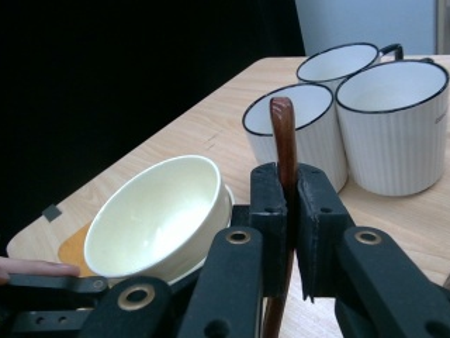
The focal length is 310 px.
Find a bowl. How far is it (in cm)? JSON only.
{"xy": [159, 221], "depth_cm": 29.2}
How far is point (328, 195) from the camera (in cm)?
8.3
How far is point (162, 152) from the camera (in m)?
0.509
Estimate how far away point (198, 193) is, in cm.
29.0
